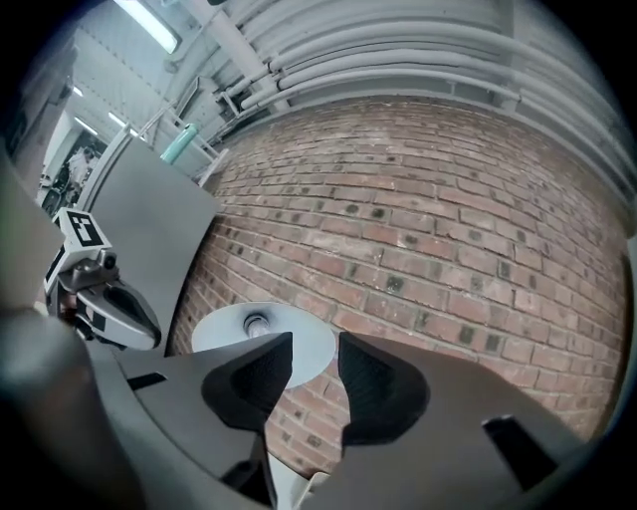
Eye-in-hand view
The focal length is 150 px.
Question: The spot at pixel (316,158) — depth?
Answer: 0.570m

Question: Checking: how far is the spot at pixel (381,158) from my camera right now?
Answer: 0.448m

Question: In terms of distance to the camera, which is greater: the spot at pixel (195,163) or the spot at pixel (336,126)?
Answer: the spot at pixel (195,163)

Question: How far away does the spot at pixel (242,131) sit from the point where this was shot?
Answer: 1.256m

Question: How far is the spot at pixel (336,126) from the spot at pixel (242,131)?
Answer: 1.326m

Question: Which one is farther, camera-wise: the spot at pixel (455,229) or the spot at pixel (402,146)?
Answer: the spot at pixel (402,146)

